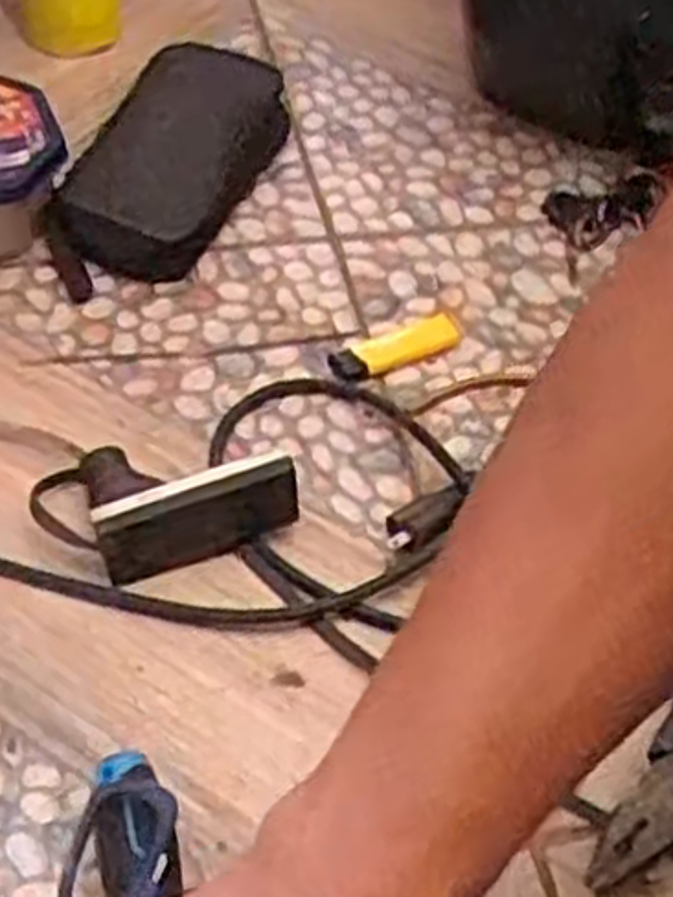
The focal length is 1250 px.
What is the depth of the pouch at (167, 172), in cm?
79.9
